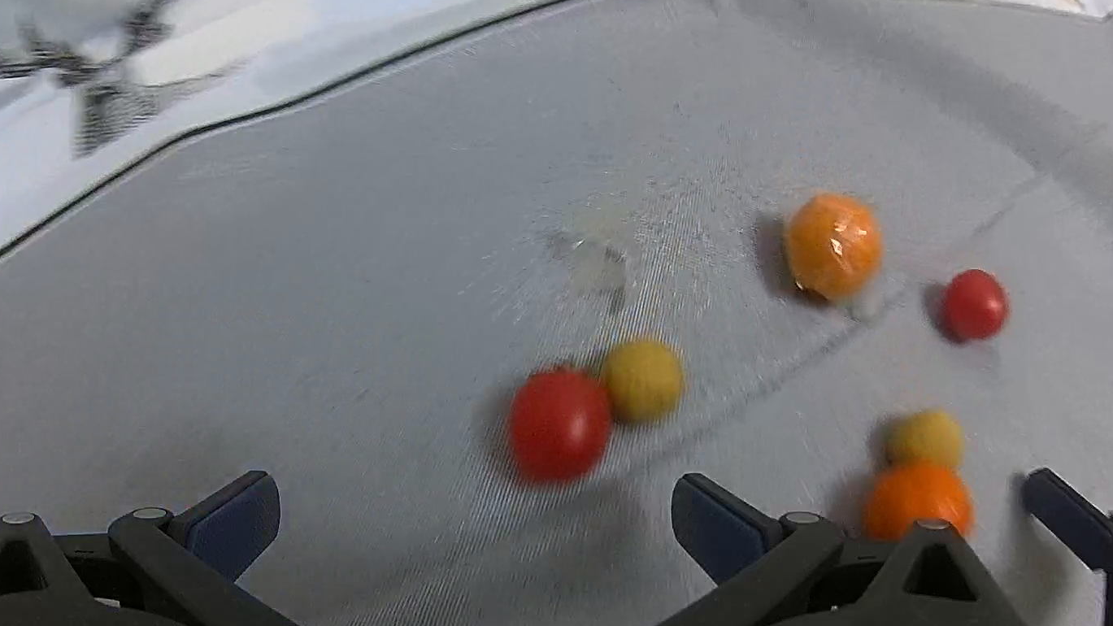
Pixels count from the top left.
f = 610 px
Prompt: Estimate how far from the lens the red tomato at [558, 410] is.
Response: 165mm

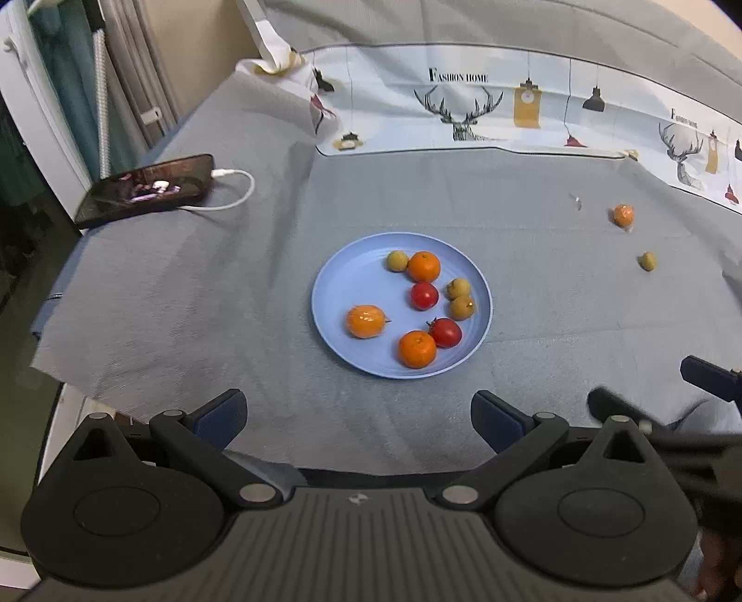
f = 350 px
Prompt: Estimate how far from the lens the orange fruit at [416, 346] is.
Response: 332mm

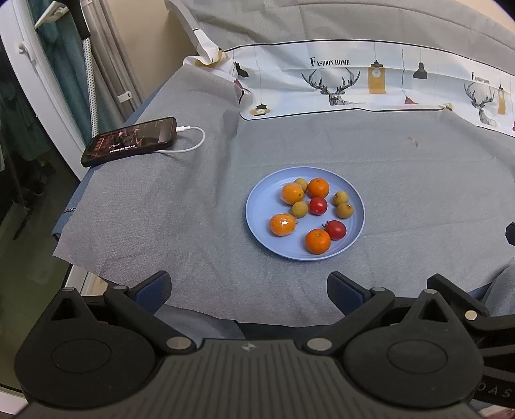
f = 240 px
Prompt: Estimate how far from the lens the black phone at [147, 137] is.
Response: 326mm

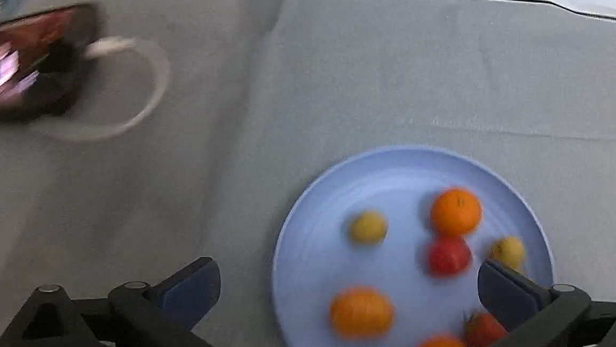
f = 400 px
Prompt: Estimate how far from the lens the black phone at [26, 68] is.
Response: 150mm

